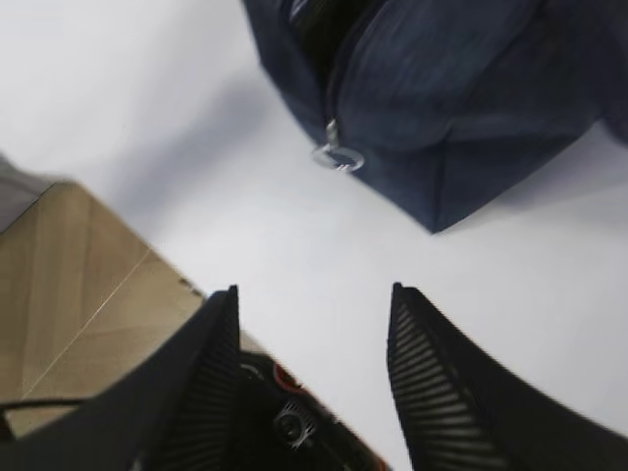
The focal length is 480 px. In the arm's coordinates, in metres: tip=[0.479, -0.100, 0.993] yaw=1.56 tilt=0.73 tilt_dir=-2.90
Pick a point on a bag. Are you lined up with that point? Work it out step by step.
Bag: at (442, 100)
Going straight down, the gripper lands at: (372, 338)
Gap right in the picture: about 0.041 m
Gap up in the picture: about 0.081 m
Picture right, in the arm's axes = (cos(yaw), sin(yaw)) = (cos(1.56), sin(1.56)) = (0.011, 1.000)
Picture up, in the arm's axes = (-sin(yaw), cos(yaw)) = (-1.000, 0.011)
Move = gap right * picture right + gap up * picture up = 0.041 * (0.011, 1.000) + 0.081 * (-1.000, 0.011) = (-0.081, 0.042) m
New position = tip + move = (0.479, -0.100) + (-0.081, 0.042) = (0.398, -0.058) m
Length of the move = sqrt((-0.081)^2 + 0.042^2) = 0.091 m
Lined up (within 0.02 m)? 0.091 >= 0.02, so no
